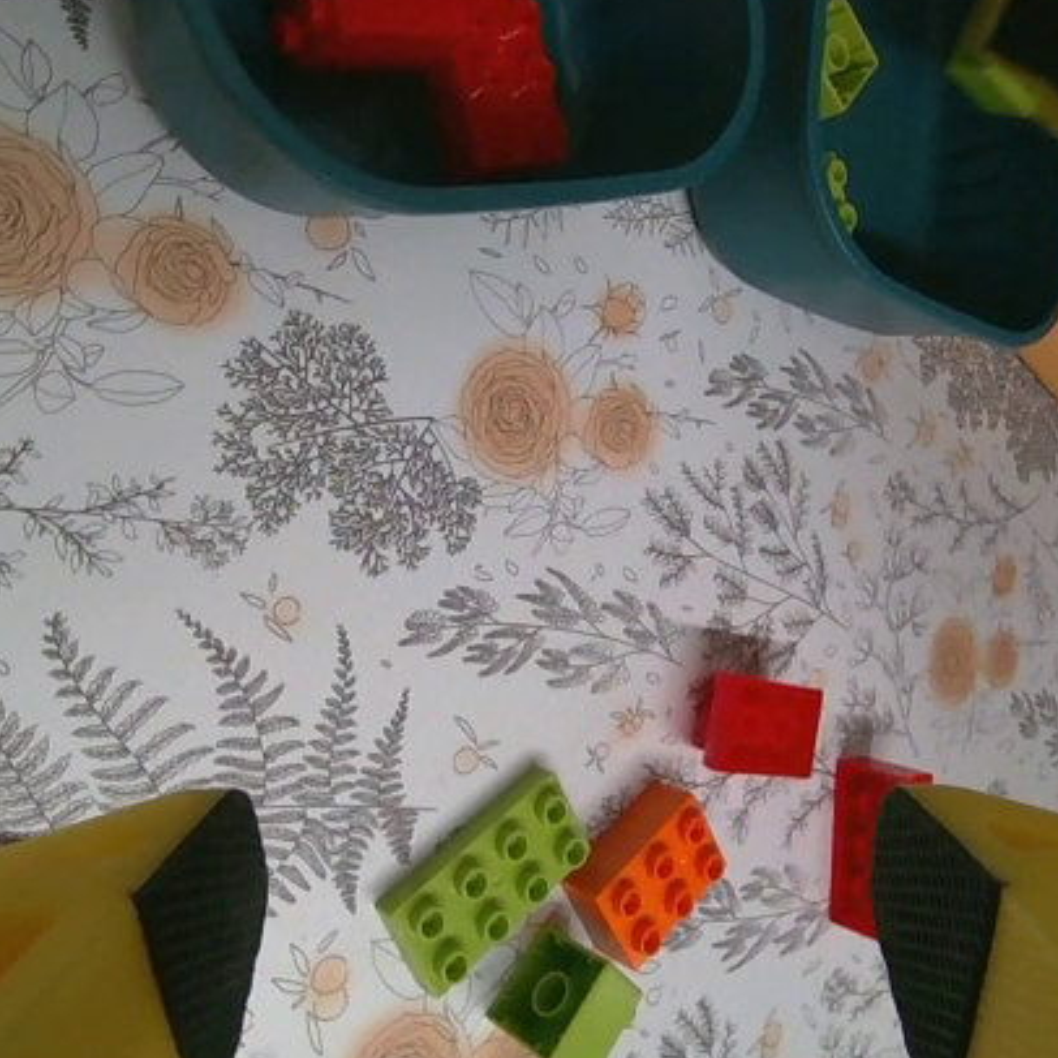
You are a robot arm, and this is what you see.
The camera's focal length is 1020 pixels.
Estimate the separate orange lego at (647, 871)'s real width, not how big it looks in the image.

51 mm

Of the two, the separate orange lego at (647, 871) and the red lego at (848, 892), which one is farther back?

The red lego

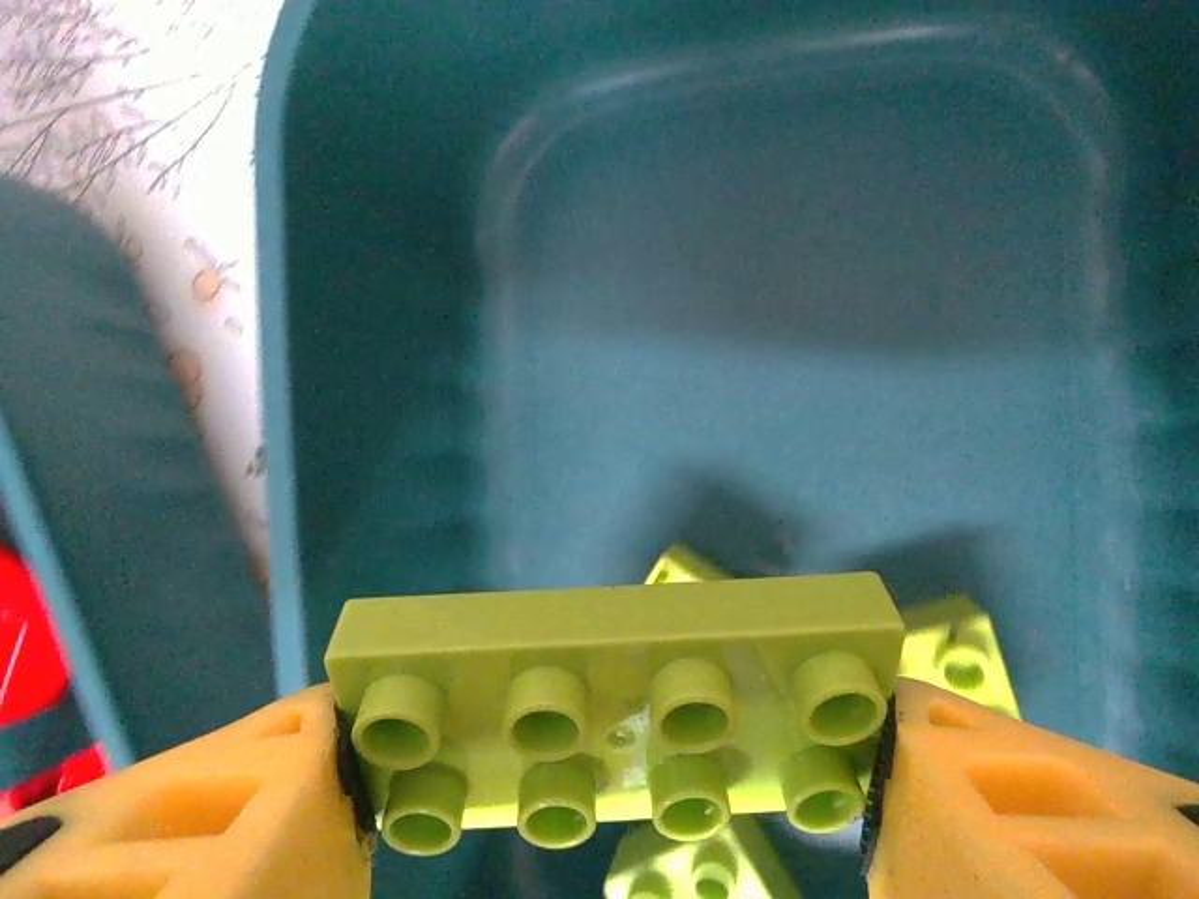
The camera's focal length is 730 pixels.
Of the two, the light green lego at (680, 707) and the dark teal container at (789, 285), which one is farther back?

The dark teal container

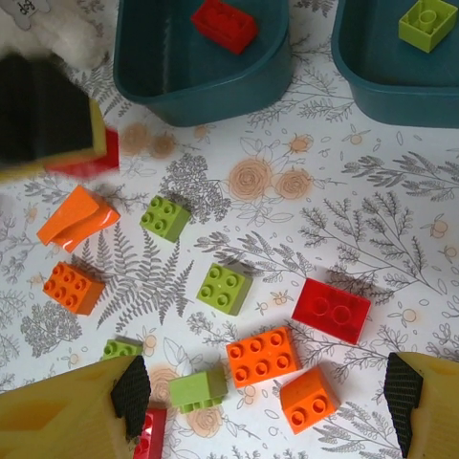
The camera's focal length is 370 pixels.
Of the two, the bumpy orange lego at (308, 397) and the smooth curved orange lego at (84, 214), which one is farther back?

The smooth curved orange lego

